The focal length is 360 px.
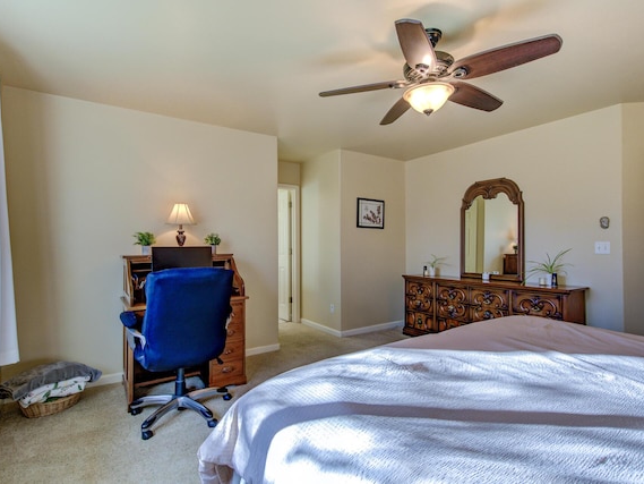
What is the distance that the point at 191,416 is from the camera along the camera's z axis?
2424 mm

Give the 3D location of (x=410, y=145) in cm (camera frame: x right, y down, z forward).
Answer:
(104, -113, 422)

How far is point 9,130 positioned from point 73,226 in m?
0.81

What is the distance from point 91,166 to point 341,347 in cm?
297

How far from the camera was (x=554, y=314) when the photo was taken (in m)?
3.13

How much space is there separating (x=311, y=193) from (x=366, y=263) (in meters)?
1.22

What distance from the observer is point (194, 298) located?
87.1 inches

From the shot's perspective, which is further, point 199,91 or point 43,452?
point 199,91

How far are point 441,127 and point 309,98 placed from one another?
1.49 meters

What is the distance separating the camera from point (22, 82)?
2593 millimetres

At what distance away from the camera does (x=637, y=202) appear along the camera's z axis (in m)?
3.04

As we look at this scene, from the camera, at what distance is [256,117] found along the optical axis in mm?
3265

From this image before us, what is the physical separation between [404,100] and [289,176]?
3032mm

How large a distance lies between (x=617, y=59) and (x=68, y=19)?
3225mm

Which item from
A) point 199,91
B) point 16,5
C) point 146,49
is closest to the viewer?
point 16,5

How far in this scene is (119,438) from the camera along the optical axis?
2.15 m

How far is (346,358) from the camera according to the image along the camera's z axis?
137cm

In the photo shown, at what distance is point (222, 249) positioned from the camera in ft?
11.7

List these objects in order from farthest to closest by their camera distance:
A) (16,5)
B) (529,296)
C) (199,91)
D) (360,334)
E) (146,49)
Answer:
(360,334), (529,296), (199,91), (146,49), (16,5)

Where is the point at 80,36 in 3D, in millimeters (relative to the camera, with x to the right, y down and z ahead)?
(-1364, -1159, 2023)

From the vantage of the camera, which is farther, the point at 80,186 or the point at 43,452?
the point at 80,186

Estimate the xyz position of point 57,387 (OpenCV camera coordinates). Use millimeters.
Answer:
(-1813, 992, 2447)
